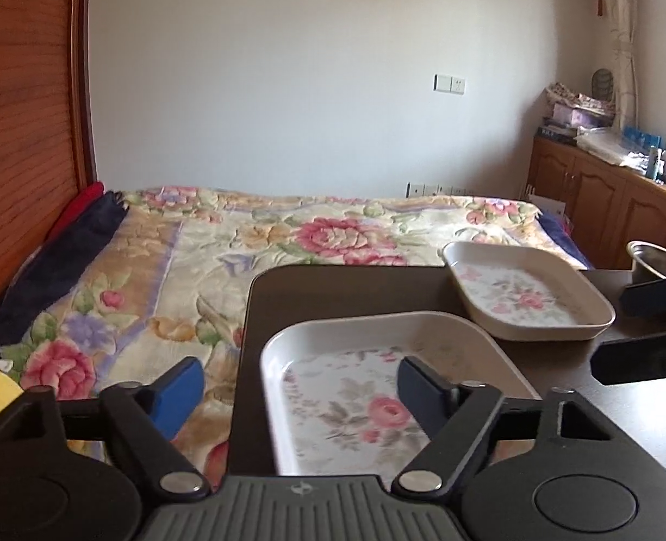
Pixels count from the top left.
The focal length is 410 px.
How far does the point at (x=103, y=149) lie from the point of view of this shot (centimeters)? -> 181.1 centimeters
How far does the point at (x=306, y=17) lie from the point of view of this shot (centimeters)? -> 167.4 centimeters
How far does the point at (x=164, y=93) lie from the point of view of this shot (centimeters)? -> 174.0 centimeters
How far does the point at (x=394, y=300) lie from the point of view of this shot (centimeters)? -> 33.3 centimeters
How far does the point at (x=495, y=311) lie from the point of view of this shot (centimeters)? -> 32.4 centimeters
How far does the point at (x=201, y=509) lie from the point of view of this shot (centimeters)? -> 5.4 centimeters
